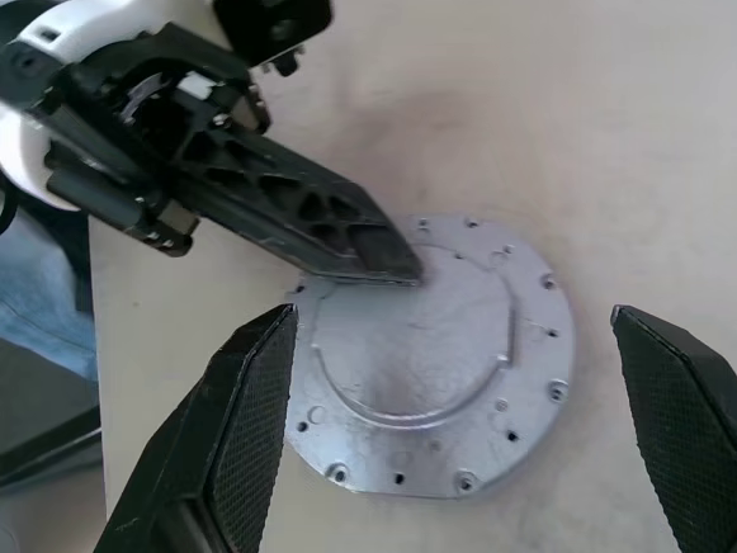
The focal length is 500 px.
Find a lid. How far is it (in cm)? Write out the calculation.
Pixel: (438, 364)
Endpoints: (426, 496), (437, 214)
Apparent size = sqrt((437 - 426)^2 + (496 - 214)^2) = 282 px
True size: about 8.1 cm
Depth = focal length * true size / apparent size = 500 * 8.1 / 282 = 14.4 cm
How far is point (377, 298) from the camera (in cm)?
14.9
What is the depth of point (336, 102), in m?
0.23
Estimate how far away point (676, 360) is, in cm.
7.8
